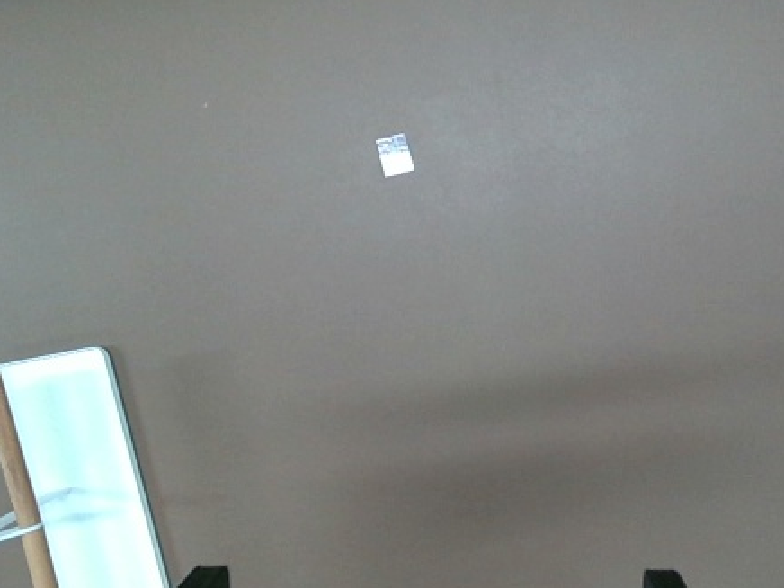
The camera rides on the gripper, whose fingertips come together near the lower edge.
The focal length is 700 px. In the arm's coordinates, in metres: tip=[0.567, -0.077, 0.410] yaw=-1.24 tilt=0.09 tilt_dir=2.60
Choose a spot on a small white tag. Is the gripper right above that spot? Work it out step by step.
Small white tag: pixel (396, 159)
Going straight down, the gripper lands at: (504, 322)
Gap right in the picture: about -0.085 m
Gap up in the picture: about 0.134 m
Picture right, in the arm's axes = (cos(yaw), sin(yaw)) = (cos(-1.24), sin(-1.24)) = (0.325, -0.946)
Picture up, in the arm's axes = (-sin(yaw), cos(yaw)) = (0.946, 0.325)
Move = gap right * picture right + gap up * picture up = -0.085 * (0.325, -0.946) + 0.134 * (0.946, 0.325) = (0.099, 0.124) m
New position = tip + move = (0.567, -0.077) + (0.099, 0.124) = (0.666, 0.047) m
Length of the move = sqrt(0.099^2 + 0.124^2) = 0.159 m
Lined up (within 0.02 m)? 0.159 >= 0.02, so no
